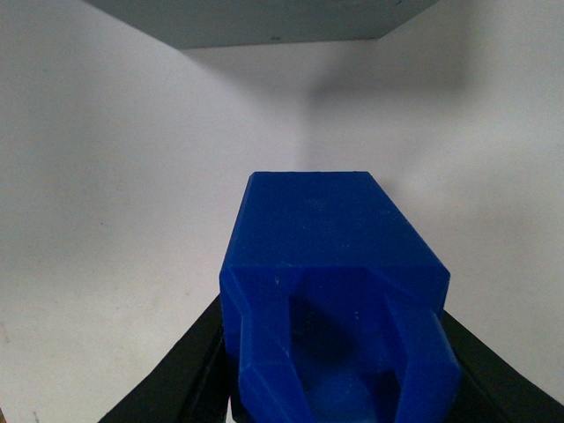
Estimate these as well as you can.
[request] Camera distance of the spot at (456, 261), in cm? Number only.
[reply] 19.3
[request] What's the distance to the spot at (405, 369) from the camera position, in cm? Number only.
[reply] 6.1
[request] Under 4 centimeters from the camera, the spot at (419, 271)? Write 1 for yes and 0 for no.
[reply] 0
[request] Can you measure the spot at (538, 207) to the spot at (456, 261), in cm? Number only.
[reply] 5.1
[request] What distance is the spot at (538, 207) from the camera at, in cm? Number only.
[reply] 18.6
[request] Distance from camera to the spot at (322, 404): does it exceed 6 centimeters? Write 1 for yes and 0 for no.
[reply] 1
